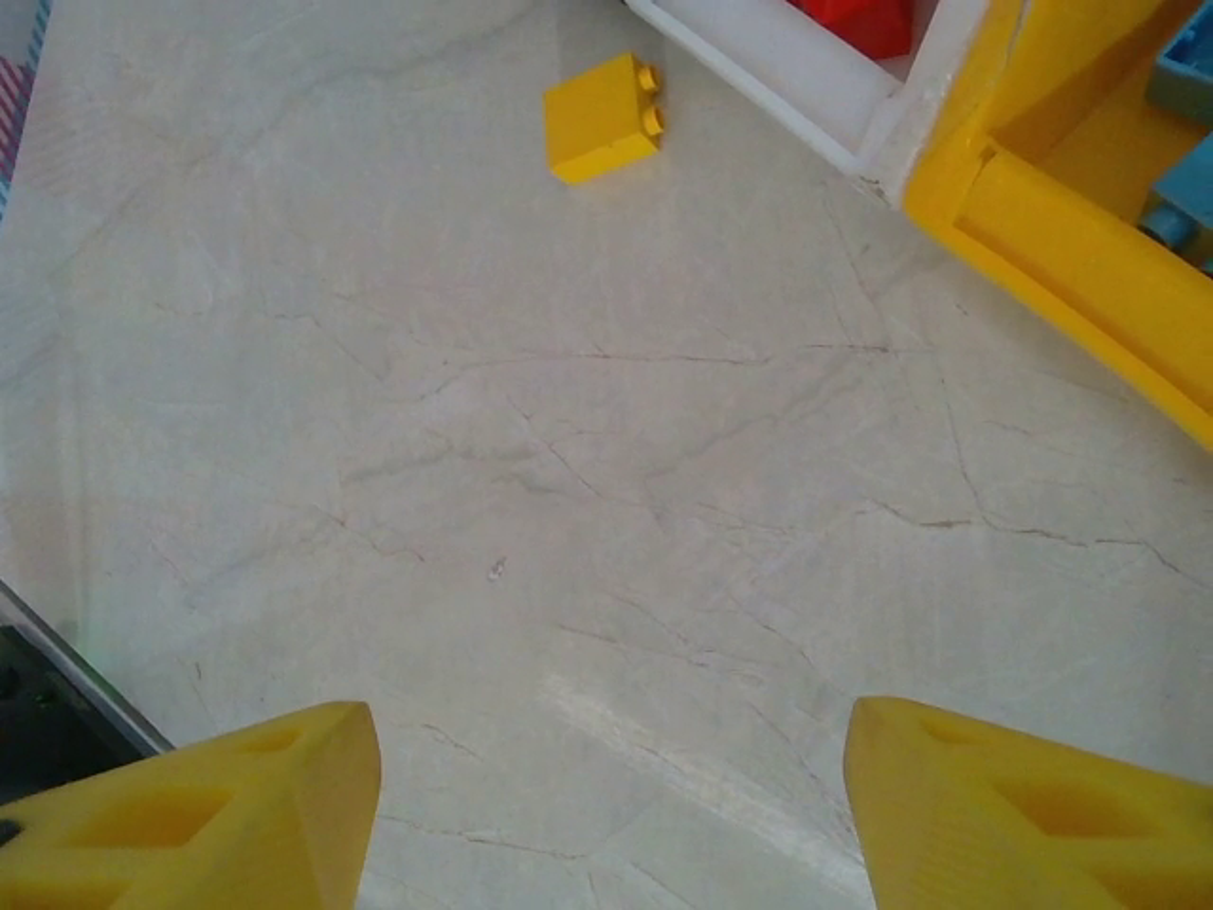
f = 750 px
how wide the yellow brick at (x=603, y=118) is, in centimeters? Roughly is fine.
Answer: 4 centimeters
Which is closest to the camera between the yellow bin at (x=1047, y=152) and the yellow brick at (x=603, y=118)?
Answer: the yellow bin
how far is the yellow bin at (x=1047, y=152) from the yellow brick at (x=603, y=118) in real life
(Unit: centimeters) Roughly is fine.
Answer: 14 centimeters
